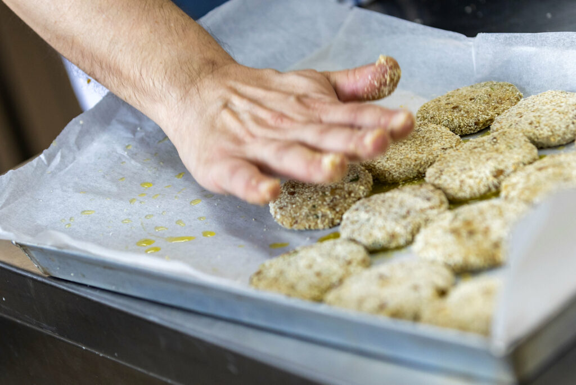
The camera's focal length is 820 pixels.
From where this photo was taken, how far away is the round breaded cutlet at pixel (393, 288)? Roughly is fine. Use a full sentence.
In this image, the depth of the round breaded cutlet at pixel (393, 288) is roughly 20 inches.
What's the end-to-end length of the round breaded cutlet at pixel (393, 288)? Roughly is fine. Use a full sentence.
Judging from the image, the round breaded cutlet at pixel (393, 288) is about 3 inches long.
